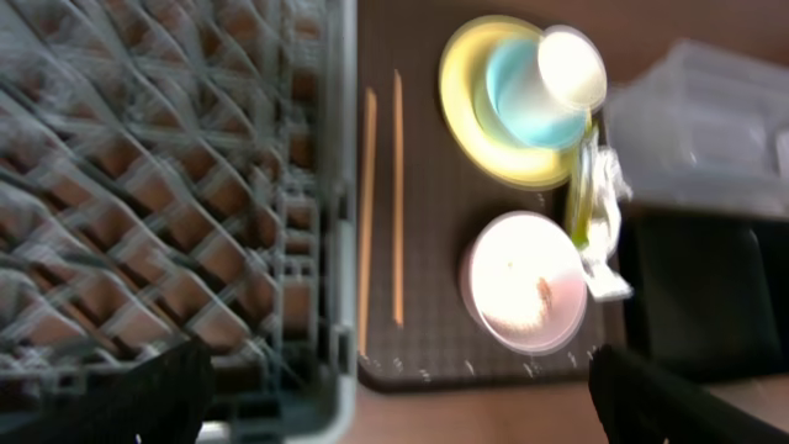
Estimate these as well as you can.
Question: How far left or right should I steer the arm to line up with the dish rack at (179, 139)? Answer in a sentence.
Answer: Lining my fingers up with the dish rack at (179, 139) takes a sideways move of 17.3 centimetres left.

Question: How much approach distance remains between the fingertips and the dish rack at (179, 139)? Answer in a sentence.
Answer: The dish rack at (179, 139) lies ahead of the gripper tips, along the gripper axis, by 24.2 centimetres.

